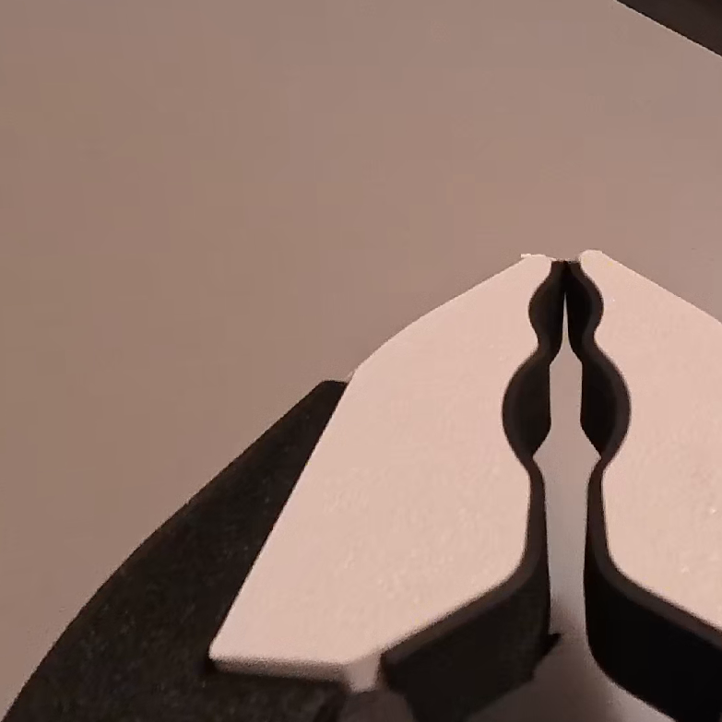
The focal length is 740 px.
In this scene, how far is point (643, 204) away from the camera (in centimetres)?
21.9

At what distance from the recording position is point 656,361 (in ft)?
0.30

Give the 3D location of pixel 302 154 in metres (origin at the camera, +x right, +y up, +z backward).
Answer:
(-0.016, 0.068, -0.251)

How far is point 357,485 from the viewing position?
0.09 m

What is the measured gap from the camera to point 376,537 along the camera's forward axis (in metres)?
0.08

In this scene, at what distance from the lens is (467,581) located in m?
0.07

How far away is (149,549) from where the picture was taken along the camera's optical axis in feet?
0.27

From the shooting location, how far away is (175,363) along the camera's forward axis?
0.22m

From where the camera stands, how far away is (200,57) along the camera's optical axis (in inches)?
11.14

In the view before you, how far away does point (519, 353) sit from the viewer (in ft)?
0.32
